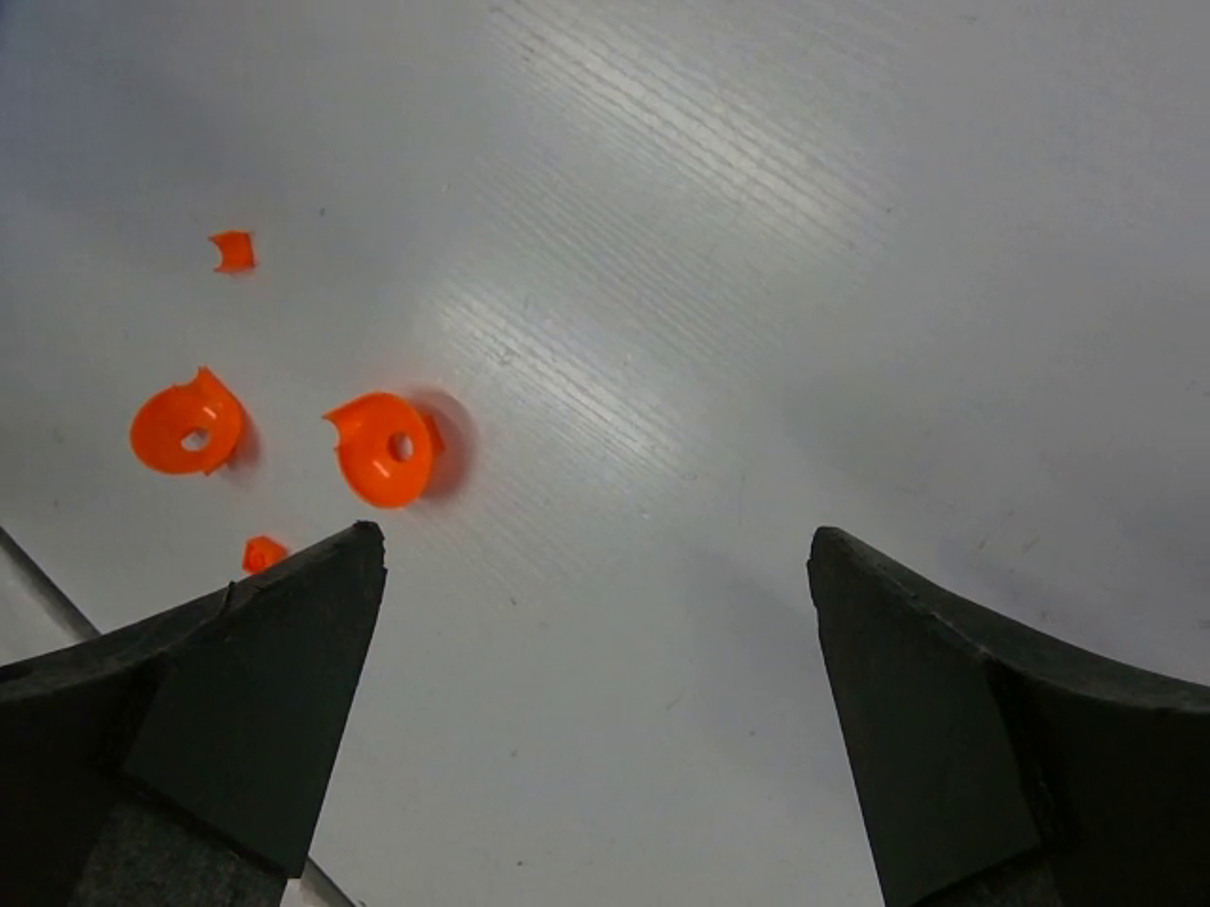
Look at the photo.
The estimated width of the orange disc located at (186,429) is 4.8 cm.
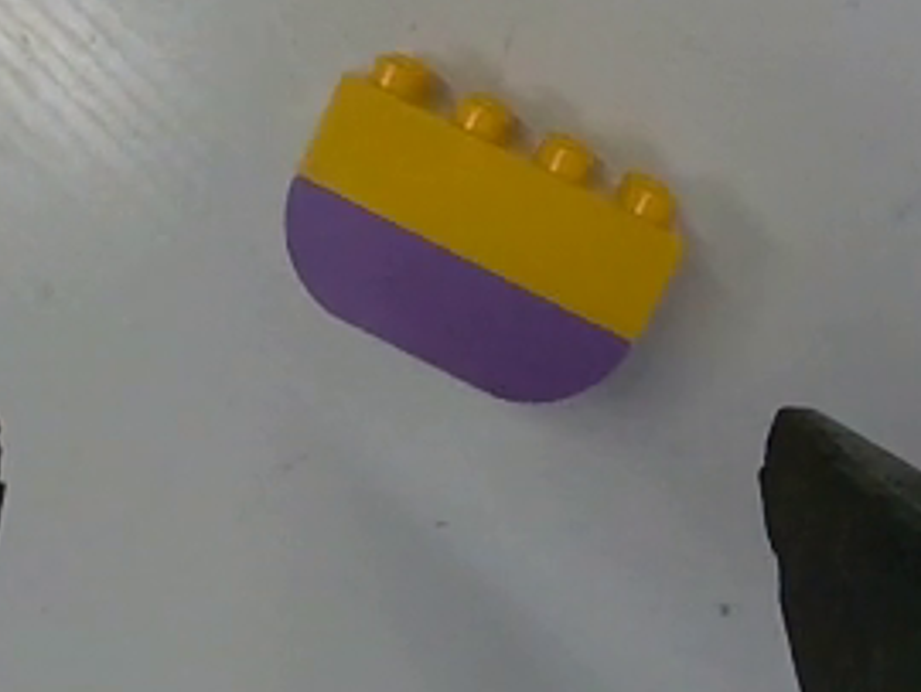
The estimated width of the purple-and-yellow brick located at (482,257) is 3.9 cm.
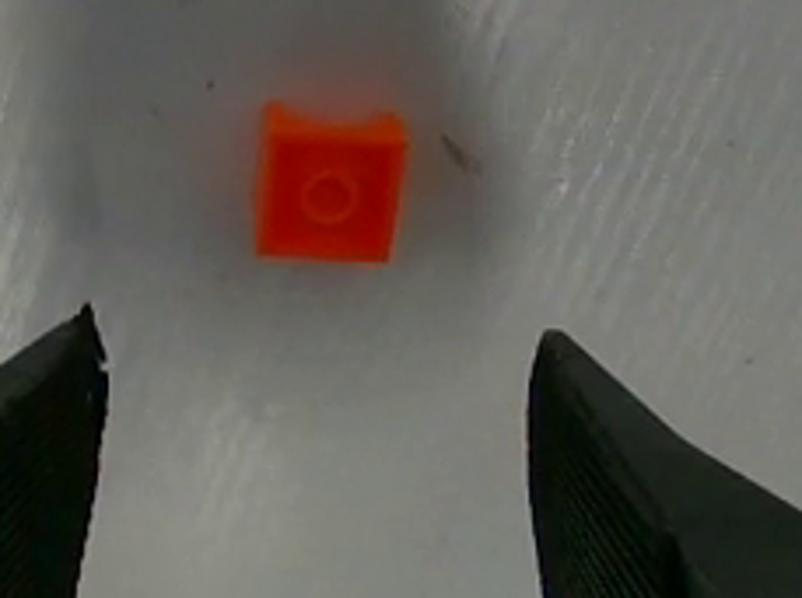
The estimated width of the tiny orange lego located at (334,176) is 1.6 cm.
